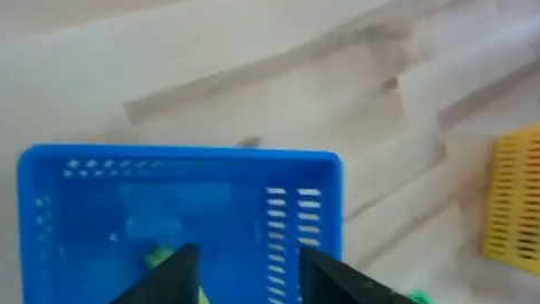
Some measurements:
How far past the fingertips, in the pointing direction, is the blue basket located at x=116, y=199? Reply in plain English.
Looks like 3.6 inches.
how far do I still have to push forward to be even with the yellow basket located at x=525, y=203
Reply in plain English.
About 9.1 inches.
In order to align with the yellow basket located at x=525, y=203, should the arm translate left or right? Reply in plain English.
Right.
Do we move right or left to line up with the blue basket located at x=116, y=199? Reply in plain English.
The blue basket located at x=116, y=199? left.
